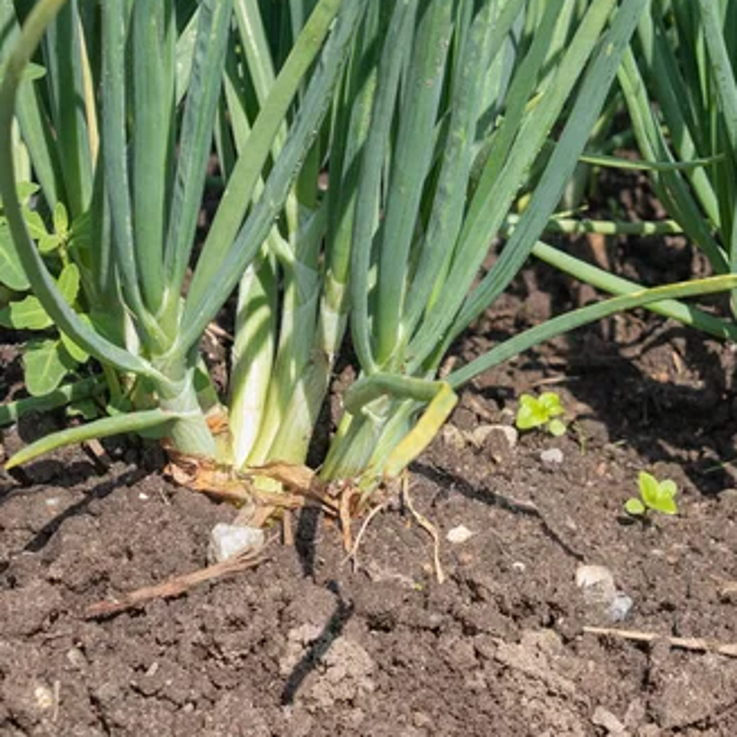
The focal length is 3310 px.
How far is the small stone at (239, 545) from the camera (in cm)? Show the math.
Edge pixels: (208, 543), (264, 543)
Actual size ~ 2.1 cm
Size in pixels = 264 - 208 = 56 px
Distance = focal length * actual size / size in pixels = 3310 * 2.1 / 56 = 124.1 cm
